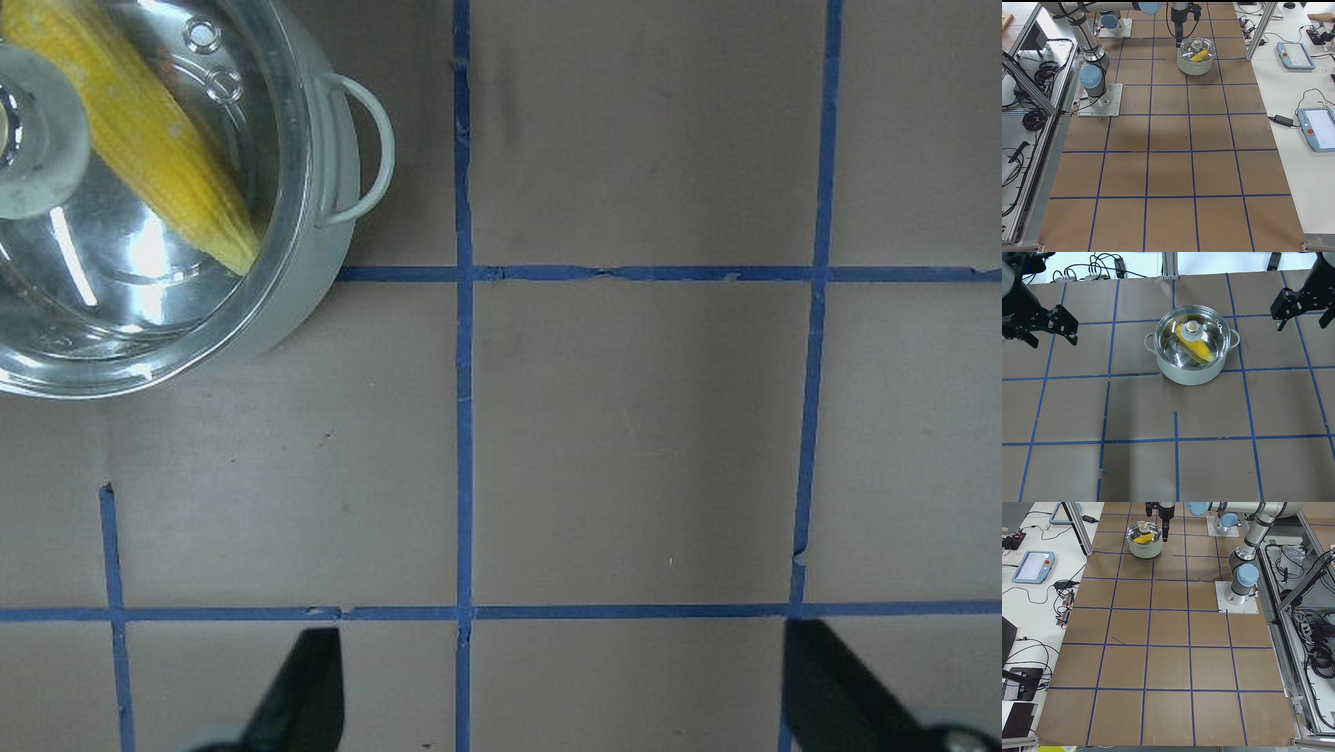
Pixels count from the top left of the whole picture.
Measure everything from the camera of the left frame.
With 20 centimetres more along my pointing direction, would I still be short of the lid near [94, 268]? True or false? true
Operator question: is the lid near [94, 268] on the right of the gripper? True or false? false
